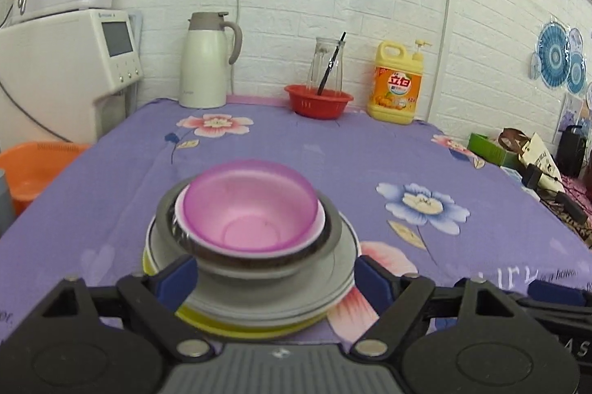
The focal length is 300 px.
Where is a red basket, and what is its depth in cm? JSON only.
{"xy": [329, 105], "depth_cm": 72.5}
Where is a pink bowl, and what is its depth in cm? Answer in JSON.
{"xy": [254, 206], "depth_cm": 25.7}
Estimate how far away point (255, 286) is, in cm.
18.9
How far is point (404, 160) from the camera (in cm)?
55.7
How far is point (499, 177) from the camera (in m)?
0.538
